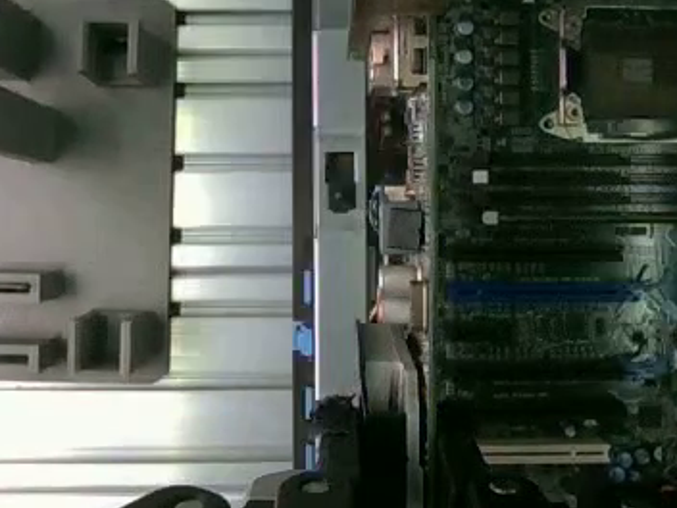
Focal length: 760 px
pixel <222, 243> depth estimate (inches): 16.3
pixel <256, 70> depth estimate (inches): 16.1
pixel <452, 360> depth estimate (inches): 15.7
pixel <662, 151> depth estimate (inches): 15.4
